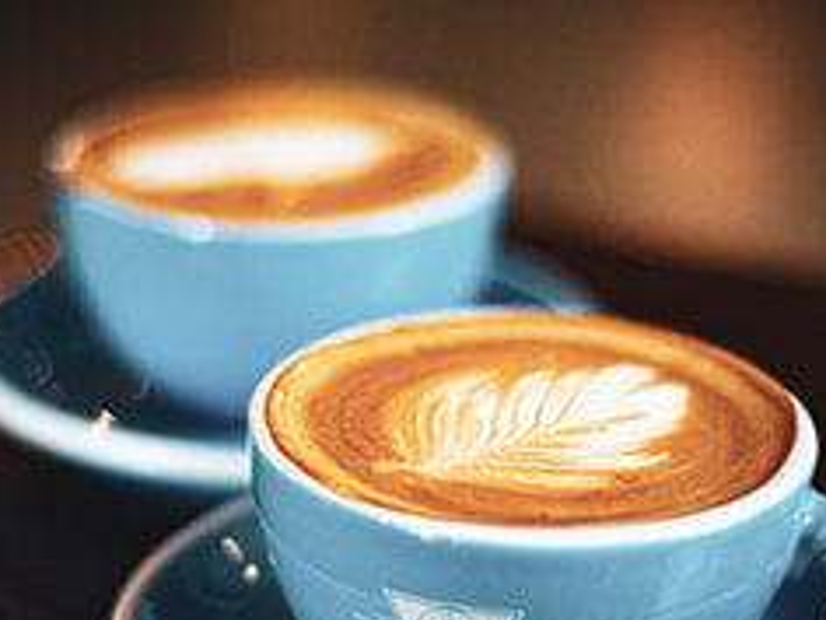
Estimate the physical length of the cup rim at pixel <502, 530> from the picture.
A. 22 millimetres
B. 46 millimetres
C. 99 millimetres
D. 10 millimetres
C. 99 millimetres
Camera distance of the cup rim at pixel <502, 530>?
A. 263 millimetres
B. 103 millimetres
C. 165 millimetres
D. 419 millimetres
D. 419 millimetres
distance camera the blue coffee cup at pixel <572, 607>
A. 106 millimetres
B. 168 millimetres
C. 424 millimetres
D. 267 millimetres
C. 424 millimetres
